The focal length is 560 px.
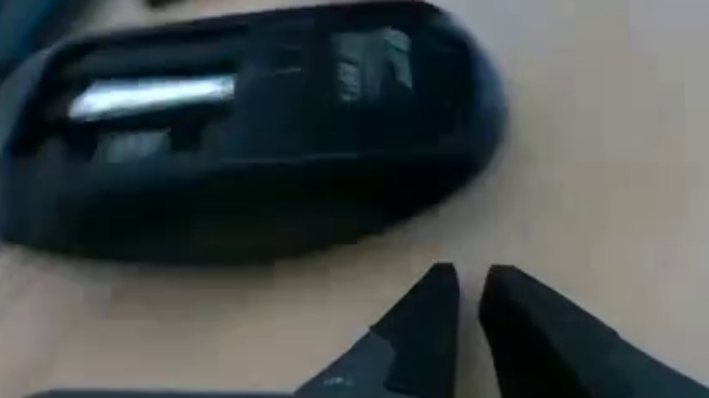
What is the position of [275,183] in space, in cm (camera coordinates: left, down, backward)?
(1.4, -0.3, -10.4)

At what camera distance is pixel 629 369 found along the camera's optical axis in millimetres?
62

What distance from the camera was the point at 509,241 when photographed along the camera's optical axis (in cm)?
11.0

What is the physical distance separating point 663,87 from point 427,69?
0.189 feet

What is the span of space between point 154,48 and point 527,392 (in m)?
0.105

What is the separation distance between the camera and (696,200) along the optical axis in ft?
0.344

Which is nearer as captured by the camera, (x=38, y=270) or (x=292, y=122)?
(x=292, y=122)

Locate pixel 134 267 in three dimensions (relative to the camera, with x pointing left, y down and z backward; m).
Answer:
(0.047, 0.015, -0.126)

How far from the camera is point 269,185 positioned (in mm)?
105

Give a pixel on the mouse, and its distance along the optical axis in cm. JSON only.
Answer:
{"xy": [233, 120], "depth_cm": 11.2}

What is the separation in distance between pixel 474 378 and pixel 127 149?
79mm

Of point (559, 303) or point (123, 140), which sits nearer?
point (559, 303)

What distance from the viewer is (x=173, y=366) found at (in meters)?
0.111

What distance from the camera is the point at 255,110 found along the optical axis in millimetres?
112

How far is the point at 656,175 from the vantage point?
0.360ft

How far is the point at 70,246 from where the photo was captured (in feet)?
0.373

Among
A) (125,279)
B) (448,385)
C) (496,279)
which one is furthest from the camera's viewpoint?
(125,279)
